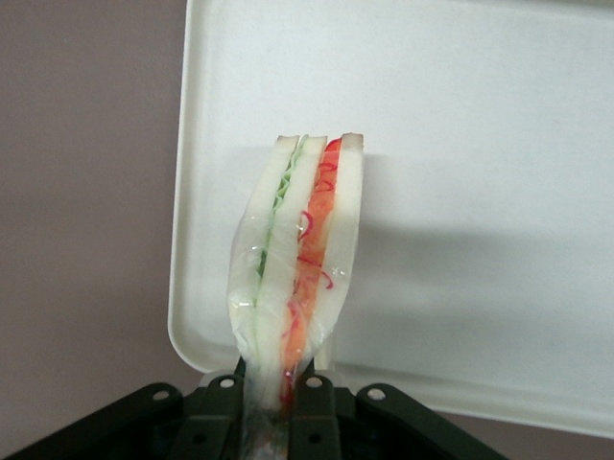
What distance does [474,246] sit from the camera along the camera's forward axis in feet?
0.789

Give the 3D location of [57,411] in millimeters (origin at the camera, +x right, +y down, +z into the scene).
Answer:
(-200, 140, 293)

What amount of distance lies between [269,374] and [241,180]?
0.477 ft

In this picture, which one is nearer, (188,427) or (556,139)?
(188,427)

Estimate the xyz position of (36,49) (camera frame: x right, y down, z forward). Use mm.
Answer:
(-175, -119, 238)

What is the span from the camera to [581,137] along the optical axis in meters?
0.223

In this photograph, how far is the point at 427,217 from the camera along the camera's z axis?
239 mm

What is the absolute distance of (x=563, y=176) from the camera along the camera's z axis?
0.228 meters

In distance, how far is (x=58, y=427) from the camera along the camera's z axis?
0.971ft

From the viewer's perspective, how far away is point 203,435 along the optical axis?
0.087 metres

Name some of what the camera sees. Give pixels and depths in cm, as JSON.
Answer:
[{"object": "flat cream-beige rectangular tray", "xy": [460, 192], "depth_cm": 23.4}, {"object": "sandwich", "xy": [295, 260], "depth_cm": 14.8}]

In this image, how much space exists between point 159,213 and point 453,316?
0.695 ft

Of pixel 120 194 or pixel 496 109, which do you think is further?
pixel 120 194

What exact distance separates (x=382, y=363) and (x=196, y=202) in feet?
0.558

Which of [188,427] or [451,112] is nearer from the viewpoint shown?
[188,427]

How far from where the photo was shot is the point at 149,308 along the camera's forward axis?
26.9 cm

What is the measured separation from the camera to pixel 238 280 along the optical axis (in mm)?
145

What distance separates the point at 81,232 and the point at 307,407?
230mm
